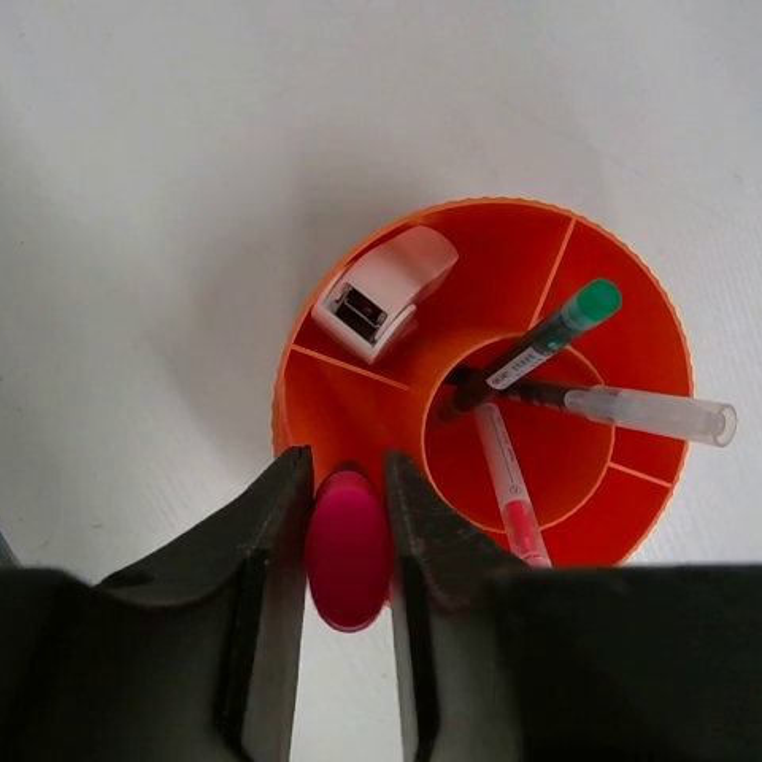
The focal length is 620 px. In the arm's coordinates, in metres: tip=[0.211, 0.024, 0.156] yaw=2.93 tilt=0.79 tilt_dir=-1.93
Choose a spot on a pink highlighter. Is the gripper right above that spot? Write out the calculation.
Pink highlighter: pixel (348, 551)
Going straight down, the gripper lands at: (348, 457)
Gap right in the picture ≈ -0.004 m
Gap up in the picture ≈ -0.009 m
Picture right, in the arm's axes = (cos(yaw), sin(yaw)) = (cos(2.93), sin(2.93)) = (-0.978, 0.210)
Picture up, in the arm's axes = (-sin(yaw), cos(yaw)) = (-0.210, -0.978)
Move = gap right × picture right + gap up × picture up = -0.004 × (-0.978, 0.210) + (-0.009) × (-0.210, -0.978) = (0.006, 0.008) m
New position = tip + move = (0.211, 0.024) + (0.006, 0.008) = (0.217, 0.032) m
Distance to move = √(0.006² + 0.008²) = 0.010 m
Lined up (within 0.02 m)? 0.010 < 0.02, so yes
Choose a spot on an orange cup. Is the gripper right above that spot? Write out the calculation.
Orange cup: pixel (599, 480)
Going straight down, the gripper lands at: (348, 457)
Gap right in the picture ≈ 0.080 m
Gap up in the picture ≈ -0.017 m
Picture right, in the arm's axes = (cos(yaw), sin(yaw)) = (cos(2.93), sin(2.93)) = (-0.978, 0.210)
Picture up, in the arm's axes = (-sin(yaw), cos(yaw)) = (-0.210, -0.978)
Move = gap right × picture right + gap up × picture up = 0.080 × (-0.978, 0.210) + (-0.017) × (-0.210, -0.978) = (-0.075, 0.033) m
New position = tip + move = (0.211, 0.024) + (-0.075, 0.033) = (0.136, 0.057) m
Distance to move = √((-0.075)² + 0.033²) = 0.082 m
Lined up (within 0.02 m)? 0.082 ≥ 0.02, so no
